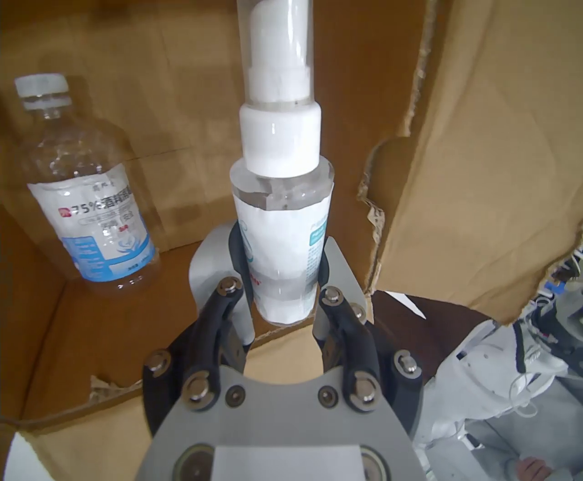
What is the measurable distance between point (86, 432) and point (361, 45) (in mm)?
312

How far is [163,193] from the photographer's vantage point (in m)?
0.228

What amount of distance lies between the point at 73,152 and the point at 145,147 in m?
0.069

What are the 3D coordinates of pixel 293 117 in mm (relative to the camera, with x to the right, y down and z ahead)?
(3, -38, 66)

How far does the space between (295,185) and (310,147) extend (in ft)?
0.044

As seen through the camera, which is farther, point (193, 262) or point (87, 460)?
point (87, 460)

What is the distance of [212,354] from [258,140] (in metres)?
0.071

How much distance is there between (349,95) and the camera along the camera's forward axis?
0.145m

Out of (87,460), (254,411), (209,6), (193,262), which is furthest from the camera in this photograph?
(209,6)

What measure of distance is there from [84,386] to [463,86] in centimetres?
30.3

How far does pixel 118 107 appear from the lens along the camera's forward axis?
17.3 centimetres

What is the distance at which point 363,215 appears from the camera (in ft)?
0.554

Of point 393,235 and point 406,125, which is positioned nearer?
point 406,125

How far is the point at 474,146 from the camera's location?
11.2 cm

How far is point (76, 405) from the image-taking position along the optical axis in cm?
13.8

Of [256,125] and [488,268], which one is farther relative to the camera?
[488,268]

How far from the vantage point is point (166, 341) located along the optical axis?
6.88 inches

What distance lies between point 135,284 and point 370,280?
220 millimetres

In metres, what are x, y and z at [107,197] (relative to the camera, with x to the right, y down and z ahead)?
(-0.132, -0.033, 0.158)

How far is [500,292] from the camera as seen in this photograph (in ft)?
0.537

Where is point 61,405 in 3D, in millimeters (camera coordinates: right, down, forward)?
(-158, 117, 137)

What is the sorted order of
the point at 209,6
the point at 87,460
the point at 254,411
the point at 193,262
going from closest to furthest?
the point at 254,411, the point at 193,262, the point at 87,460, the point at 209,6

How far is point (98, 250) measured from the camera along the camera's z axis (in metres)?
0.169
